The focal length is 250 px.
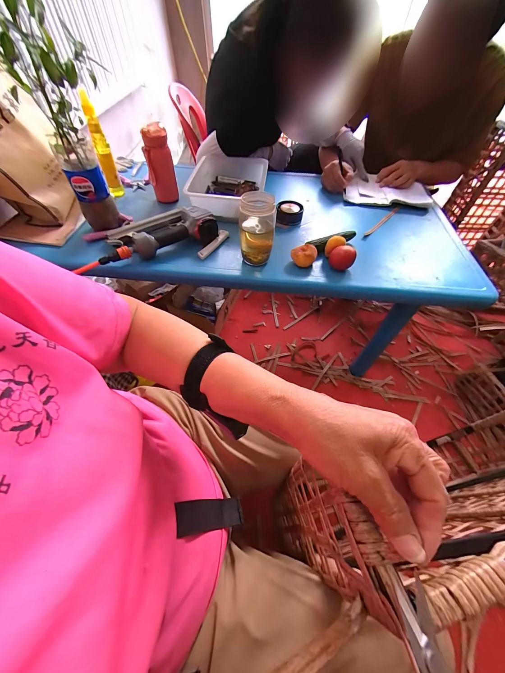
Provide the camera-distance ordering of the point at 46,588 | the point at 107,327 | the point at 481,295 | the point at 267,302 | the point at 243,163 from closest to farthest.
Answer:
the point at 46,588 → the point at 107,327 → the point at 481,295 → the point at 243,163 → the point at 267,302

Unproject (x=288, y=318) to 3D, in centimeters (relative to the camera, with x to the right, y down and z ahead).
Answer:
(16.2, -7.9, 112.9)

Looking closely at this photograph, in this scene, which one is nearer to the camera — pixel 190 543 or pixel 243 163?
pixel 190 543

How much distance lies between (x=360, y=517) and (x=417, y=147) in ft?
3.967

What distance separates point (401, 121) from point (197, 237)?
0.869 metres

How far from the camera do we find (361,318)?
113.7 centimetres

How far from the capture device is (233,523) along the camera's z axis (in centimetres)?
33.5

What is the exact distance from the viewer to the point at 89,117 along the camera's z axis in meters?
0.579

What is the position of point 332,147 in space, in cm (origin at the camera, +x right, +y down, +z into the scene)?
(27.7, -65.6, 88.0)

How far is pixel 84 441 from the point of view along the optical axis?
0.190 m

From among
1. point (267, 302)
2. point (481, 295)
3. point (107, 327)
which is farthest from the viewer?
point (267, 302)

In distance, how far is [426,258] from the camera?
0.635 metres

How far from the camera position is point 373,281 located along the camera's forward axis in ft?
1.904

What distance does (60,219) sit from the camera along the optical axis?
2.021ft

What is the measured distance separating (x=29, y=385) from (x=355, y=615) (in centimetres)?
28.7

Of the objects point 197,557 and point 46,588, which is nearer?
point 46,588

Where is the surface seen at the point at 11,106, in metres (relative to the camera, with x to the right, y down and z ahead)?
(-0.488, -0.467, 0.514)

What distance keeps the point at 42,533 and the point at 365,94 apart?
48.03 inches

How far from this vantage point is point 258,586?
30.9cm

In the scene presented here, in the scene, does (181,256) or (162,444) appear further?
(181,256)

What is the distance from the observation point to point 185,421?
15.54 inches

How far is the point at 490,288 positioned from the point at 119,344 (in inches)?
29.49

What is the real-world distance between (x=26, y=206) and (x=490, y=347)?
156.9 centimetres
